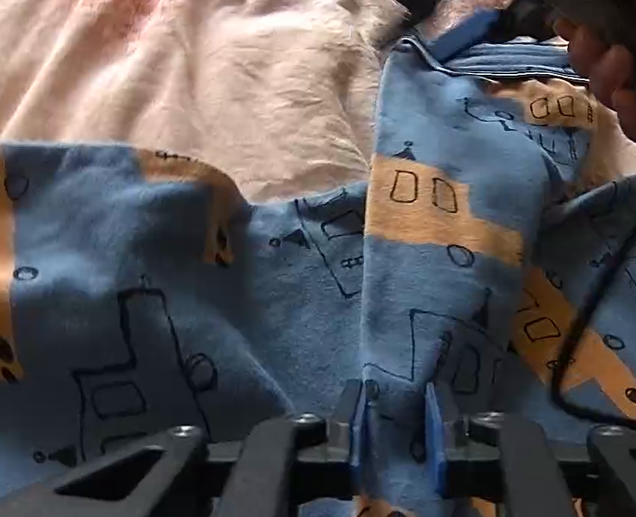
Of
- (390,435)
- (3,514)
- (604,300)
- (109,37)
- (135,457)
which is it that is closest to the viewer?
(3,514)

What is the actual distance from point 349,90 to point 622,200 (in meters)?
0.153

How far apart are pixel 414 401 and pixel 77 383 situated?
10.1 centimetres

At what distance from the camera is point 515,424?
9.4 cm

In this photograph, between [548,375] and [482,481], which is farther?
[548,375]

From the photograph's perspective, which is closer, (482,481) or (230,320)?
(482,481)

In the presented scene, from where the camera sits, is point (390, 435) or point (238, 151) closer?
point (390, 435)

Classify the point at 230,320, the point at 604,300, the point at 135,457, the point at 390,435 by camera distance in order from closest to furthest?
the point at 135,457 → the point at 390,435 → the point at 230,320 → the point at 604,300

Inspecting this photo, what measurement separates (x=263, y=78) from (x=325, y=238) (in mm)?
103

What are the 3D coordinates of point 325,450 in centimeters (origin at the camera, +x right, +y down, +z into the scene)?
(0.1, 3.4, 9.6)

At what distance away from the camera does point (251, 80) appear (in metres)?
0.260

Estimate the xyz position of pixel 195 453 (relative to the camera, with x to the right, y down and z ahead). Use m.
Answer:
(-0.021, 0.032, 0.088)

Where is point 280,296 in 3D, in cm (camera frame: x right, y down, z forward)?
(-1.3, 1.3, 19.2)

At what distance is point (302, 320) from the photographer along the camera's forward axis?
189 millimetres

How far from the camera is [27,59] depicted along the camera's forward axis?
0.238 metres

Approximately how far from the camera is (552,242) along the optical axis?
0.237 meters

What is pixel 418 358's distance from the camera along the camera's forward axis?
167 millimetres

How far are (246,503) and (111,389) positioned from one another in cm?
10.0

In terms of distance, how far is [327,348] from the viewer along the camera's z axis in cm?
18.4

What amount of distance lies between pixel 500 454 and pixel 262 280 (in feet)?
0.401

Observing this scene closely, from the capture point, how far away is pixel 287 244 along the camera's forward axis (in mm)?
201

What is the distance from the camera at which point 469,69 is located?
0.285 metres

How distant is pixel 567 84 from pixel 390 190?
15.8 cm
